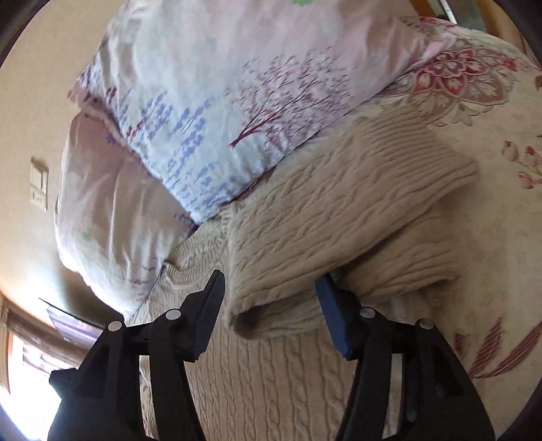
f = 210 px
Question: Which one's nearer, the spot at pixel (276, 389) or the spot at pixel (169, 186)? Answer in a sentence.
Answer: The spot at pixel (276, 389) and the spot at pixel (169, 186) differ in depth, and the closer of them is the spot at pixel (276, 389).

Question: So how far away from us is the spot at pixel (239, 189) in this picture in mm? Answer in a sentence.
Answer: The range from the camera to the spot at pixel (239, 189) is 244 mm.

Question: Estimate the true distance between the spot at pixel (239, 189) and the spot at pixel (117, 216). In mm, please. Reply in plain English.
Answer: Straight-line distance, the spot at pixel (239, 189) to the spot at pixel (117, 216): 222 mm.

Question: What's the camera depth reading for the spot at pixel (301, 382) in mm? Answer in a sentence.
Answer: Relative to the camera, the spot at pixel (301, 382) sits at a depth of 102 mm.

